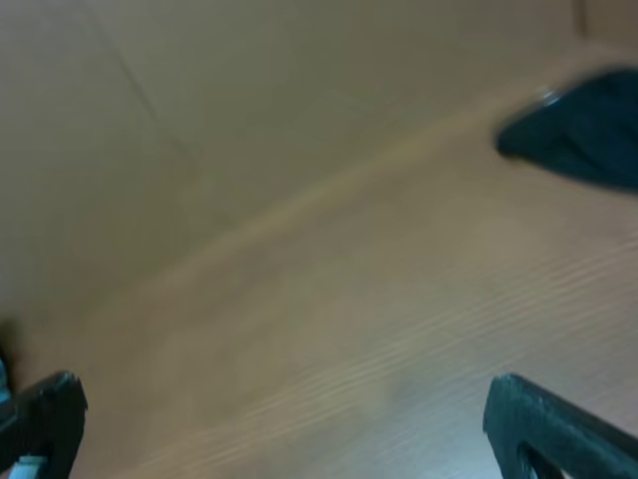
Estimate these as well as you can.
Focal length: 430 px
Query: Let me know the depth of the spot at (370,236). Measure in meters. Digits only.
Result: 0.605
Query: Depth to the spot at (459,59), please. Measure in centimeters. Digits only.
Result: 71.4
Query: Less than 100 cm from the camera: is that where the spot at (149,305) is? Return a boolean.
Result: true
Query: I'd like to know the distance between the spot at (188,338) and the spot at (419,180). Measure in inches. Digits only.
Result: 16.1
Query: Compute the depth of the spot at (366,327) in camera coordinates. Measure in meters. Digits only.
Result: 0.497
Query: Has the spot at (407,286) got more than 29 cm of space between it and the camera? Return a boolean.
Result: true
